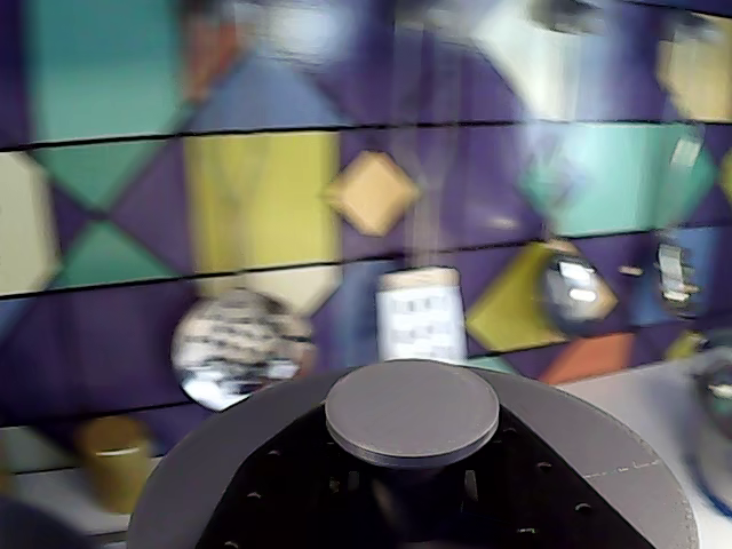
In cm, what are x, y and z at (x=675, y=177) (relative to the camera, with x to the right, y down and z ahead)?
(14.2, -4.7, 37.0)

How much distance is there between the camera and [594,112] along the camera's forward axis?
13.39 inches

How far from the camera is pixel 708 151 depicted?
0.371 m

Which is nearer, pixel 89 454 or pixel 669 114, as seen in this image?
pixel 89 454

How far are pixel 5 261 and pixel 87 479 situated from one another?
0.096m

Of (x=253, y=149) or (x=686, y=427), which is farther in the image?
(x=686, y=427)

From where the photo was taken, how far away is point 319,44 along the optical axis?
284 mm

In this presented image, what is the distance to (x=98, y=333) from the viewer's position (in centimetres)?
29.4

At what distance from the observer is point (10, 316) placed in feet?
0.914

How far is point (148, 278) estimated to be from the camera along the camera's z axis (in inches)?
11.57

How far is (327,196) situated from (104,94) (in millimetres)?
96

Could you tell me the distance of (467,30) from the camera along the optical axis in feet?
0.996

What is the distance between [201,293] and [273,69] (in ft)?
0.311

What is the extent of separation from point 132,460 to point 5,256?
0.091 metres

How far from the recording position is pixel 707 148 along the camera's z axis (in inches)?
14.56

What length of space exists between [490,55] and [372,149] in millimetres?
64

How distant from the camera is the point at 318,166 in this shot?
11.97 inches

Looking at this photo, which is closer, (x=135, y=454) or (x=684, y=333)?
(x=135, y=454)

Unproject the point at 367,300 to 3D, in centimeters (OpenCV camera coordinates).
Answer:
(-1.1, 1.3, 33.6)

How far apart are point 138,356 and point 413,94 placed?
15.6 centimetres

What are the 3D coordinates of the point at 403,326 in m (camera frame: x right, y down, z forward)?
(0.005, 0.025, 0.329)
